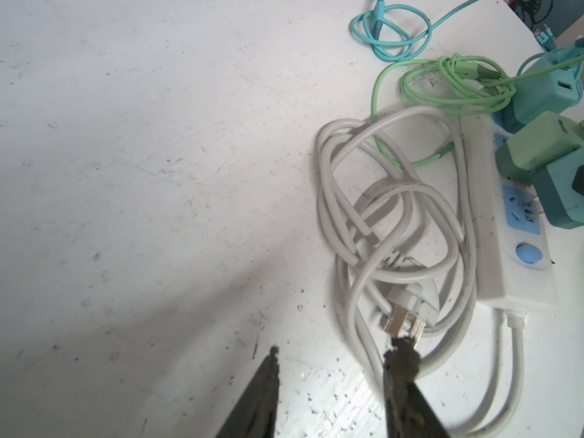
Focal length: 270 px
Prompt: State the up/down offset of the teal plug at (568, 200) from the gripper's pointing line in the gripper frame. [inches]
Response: up by 0.5

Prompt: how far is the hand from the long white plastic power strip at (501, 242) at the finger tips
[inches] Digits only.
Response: 6.7

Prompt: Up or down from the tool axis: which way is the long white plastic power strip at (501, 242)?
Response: down

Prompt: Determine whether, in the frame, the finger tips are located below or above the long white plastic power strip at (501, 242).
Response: below

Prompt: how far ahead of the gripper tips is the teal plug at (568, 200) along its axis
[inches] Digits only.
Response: 4.0

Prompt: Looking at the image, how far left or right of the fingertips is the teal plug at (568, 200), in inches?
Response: right by 6.4

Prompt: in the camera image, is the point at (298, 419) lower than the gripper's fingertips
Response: yes

